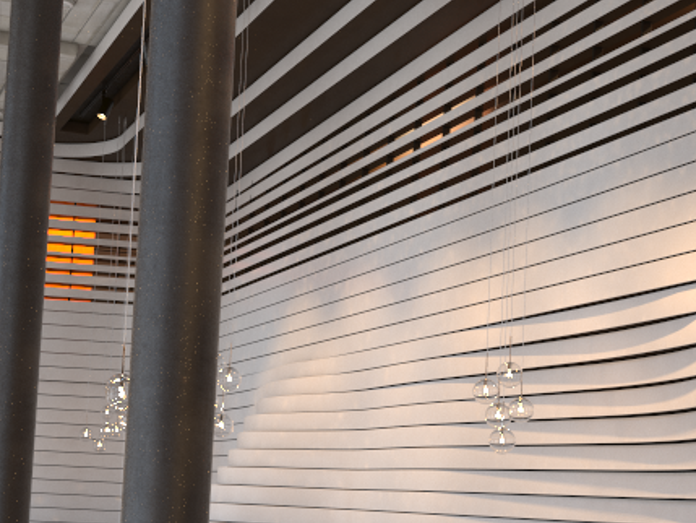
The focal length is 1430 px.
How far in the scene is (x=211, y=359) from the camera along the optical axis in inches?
238

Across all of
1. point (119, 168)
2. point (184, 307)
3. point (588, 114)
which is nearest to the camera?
point (184, 307)

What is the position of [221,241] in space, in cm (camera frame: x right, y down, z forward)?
(-54, -8, 617)

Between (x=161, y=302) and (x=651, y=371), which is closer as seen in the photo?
(x=161, y=302)

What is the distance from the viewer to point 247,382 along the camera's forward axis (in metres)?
16.0

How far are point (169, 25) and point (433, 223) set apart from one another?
5.91 meters

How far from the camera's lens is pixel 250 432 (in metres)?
14.0

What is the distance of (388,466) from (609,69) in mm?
4081

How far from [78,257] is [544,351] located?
32.1 ft

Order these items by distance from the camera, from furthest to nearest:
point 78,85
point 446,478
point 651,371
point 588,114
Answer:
point 78,85 > point 446,478 > point 588,114 > point 651,371

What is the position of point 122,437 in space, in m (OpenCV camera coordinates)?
(-2.90, 2.27, 18.23)

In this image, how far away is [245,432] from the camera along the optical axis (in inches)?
557

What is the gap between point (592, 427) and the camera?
9.90 metres

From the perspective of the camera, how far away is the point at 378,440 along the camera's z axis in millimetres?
12429

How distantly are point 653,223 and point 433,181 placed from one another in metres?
3.32

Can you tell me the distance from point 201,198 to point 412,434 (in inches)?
240

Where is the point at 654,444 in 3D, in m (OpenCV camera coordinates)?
(2.08, 1.24, 9.68)

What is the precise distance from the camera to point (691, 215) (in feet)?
28.0

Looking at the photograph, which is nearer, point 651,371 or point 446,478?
point 651,371

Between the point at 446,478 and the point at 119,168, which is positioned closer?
the point at 446,478

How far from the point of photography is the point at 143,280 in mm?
6055

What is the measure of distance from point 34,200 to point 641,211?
4265mm

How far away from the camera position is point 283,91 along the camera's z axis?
14.6 meters
